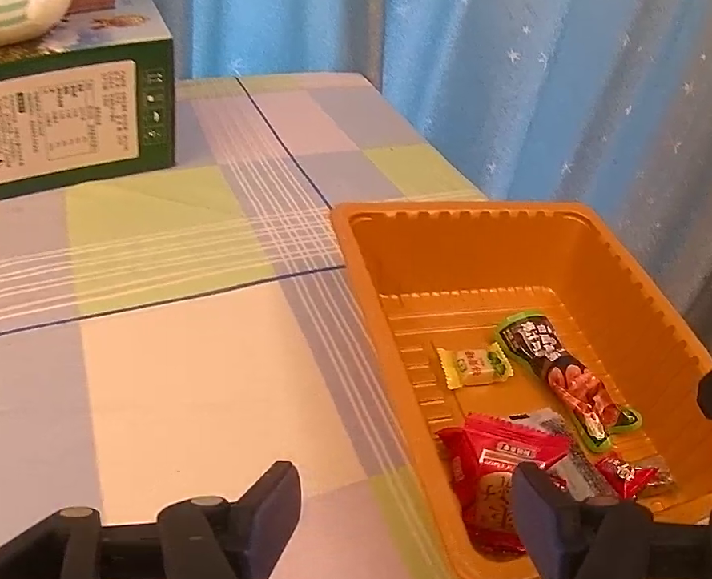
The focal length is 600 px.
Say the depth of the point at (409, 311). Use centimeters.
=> That's 42.7 centimeters.
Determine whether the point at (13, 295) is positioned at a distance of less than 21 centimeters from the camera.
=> no
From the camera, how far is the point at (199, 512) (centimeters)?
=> That's 9.3 centimeters.
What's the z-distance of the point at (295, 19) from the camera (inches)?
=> The depth is 31.5 inches.
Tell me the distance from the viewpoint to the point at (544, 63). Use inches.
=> I'd say 31.9 inches.
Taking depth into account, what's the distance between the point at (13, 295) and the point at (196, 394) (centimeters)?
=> That's roughly 17.0 centimeters.
